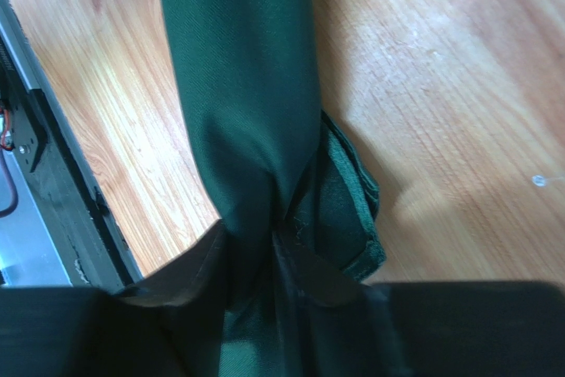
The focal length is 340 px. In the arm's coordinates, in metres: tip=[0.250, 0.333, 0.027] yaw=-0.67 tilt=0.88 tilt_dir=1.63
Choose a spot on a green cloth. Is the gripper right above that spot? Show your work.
Green cloth: pixel (285, 176)
Spot straight below the gripper: (272, 216)
Error right in the picture ≈ 0.022 m
Error up in the picture ≈ 0.027 m
Picture right, in the arm's axes = (cos(yaw), sin(yaw)) = (cos(-0.67), sin(-0.67)) = (0.784, -0.621)
Picture up, in the arm's axes = (-sin(yaw), cos(yaw)) = (0.621, 0.784)
Move = error right × picture right + error up × picture up = 0.022 × (0.784, -0.621) + 0.027 × (0.621, 0.784) = (0.034, 0.008) m
New position = tip + move = (0.250, 0.333) + (0.034, 0.008) = (0.284, 0.341) m
Distance to move = √(0.034² + 0.008²) = 0.035 m
Lined up (within 0.02 m)? 0.035 ≥ 0.02, so no
